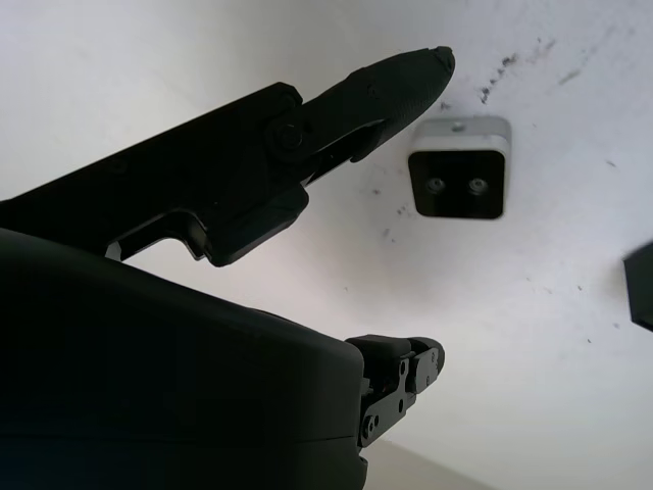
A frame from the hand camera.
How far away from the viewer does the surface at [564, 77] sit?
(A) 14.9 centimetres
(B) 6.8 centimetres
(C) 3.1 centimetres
A
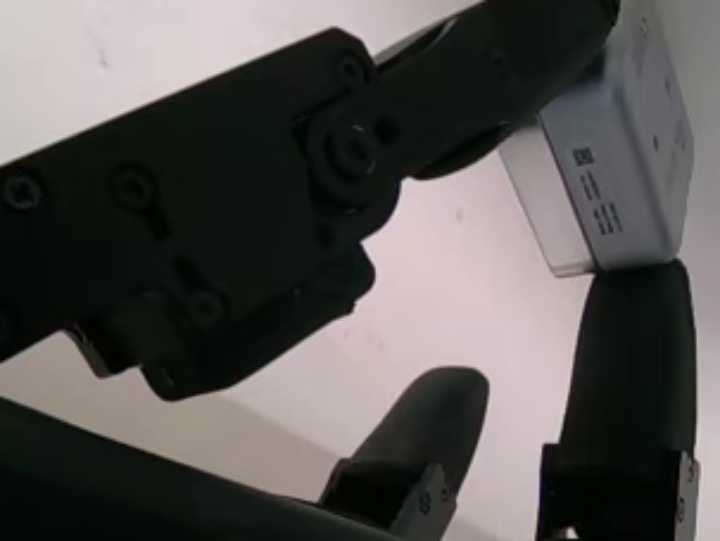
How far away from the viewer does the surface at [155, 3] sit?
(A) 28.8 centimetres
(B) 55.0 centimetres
A
